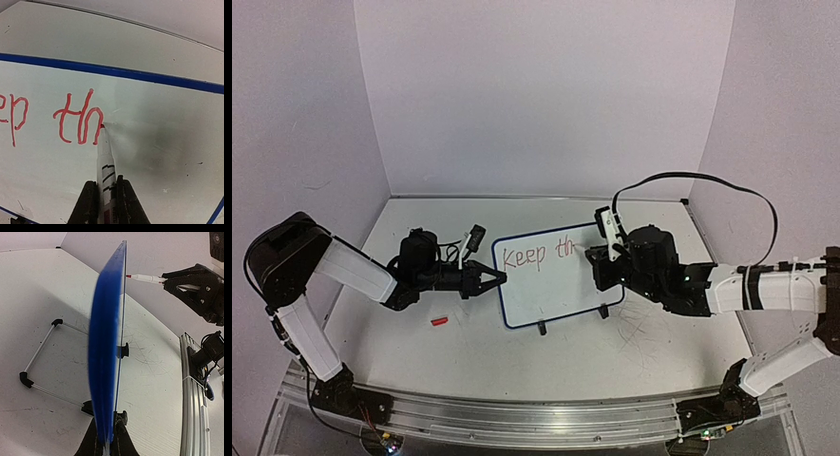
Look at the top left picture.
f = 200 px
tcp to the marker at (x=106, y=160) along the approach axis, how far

0.016m.

